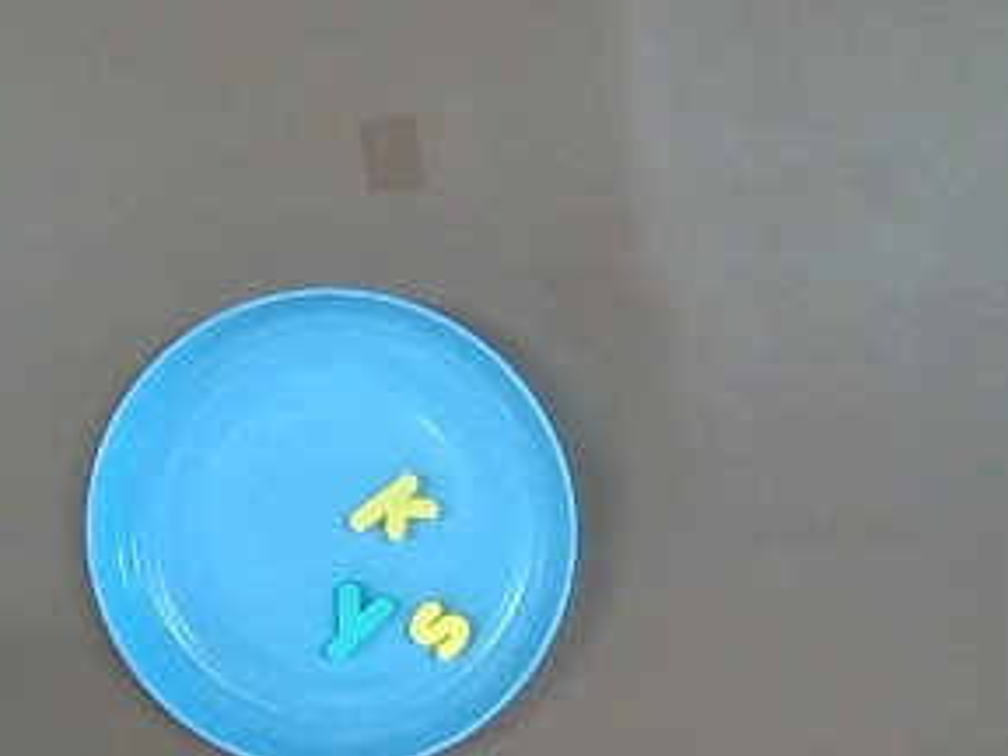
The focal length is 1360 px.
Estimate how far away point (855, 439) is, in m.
0.567
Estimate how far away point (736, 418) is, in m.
0.566
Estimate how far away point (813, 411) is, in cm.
56.6
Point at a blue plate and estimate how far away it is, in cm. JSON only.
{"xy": [278, 624], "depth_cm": 57.0}
